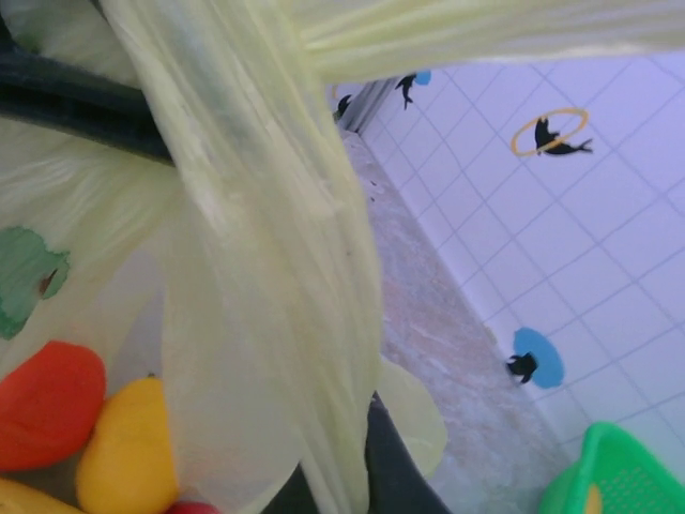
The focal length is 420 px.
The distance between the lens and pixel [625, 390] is 50.2 centimetres.
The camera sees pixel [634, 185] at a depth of 50.2 centimetres.
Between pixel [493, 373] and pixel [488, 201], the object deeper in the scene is pixel [488, 201].
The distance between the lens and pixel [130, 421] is 22.5 centimetres.
